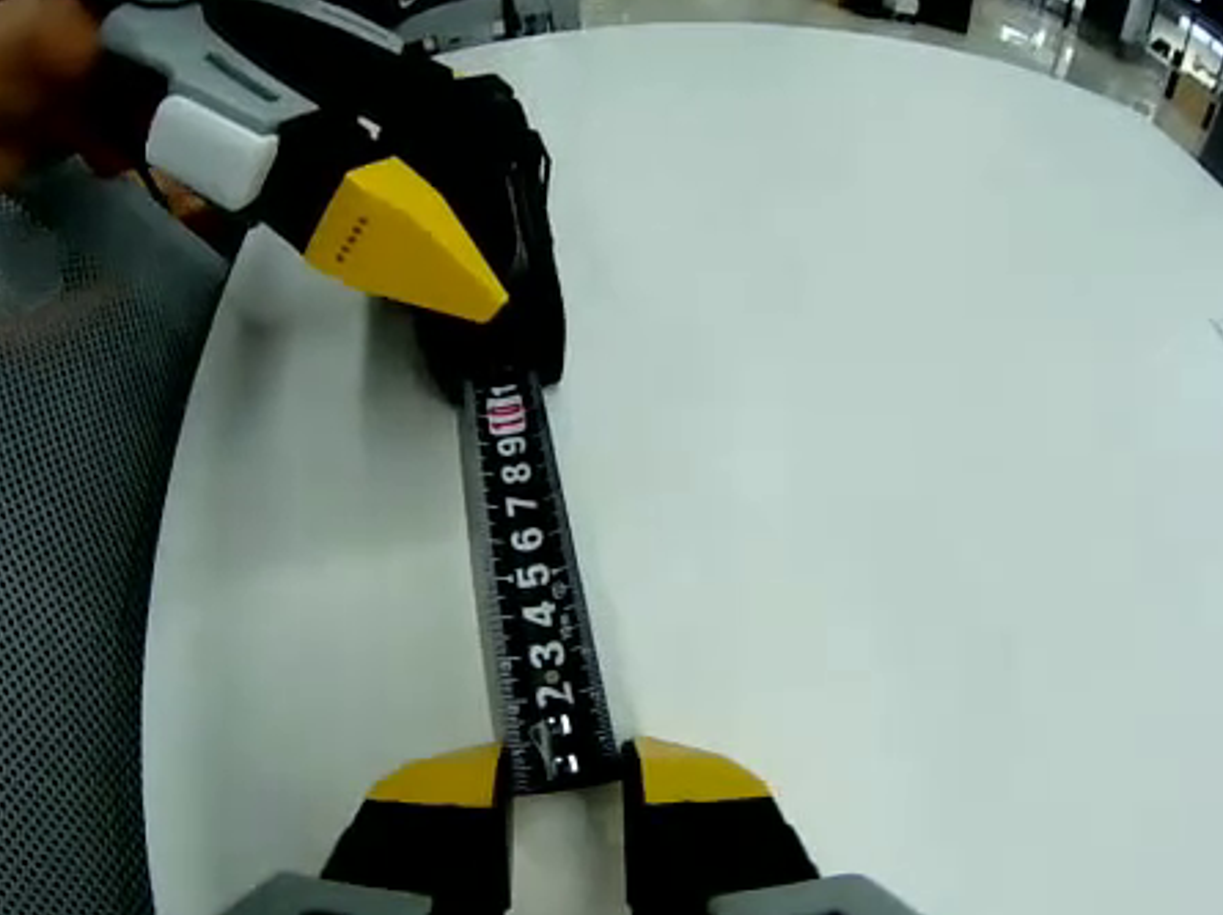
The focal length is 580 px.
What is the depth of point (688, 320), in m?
0.198
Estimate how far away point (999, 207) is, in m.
0.241
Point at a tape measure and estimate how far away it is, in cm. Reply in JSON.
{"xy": [559, 740], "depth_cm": 11.1}
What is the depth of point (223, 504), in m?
0.172
